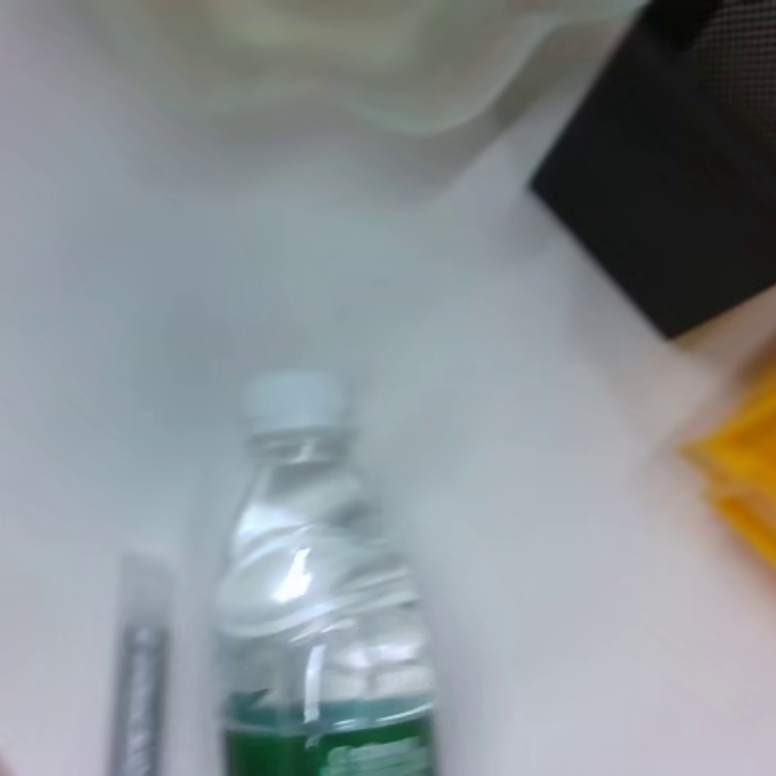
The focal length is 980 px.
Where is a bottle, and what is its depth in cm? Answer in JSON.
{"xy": [324, 655], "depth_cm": 25.9}
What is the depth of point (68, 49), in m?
0.335
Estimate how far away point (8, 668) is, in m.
0.299
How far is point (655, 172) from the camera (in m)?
0.259
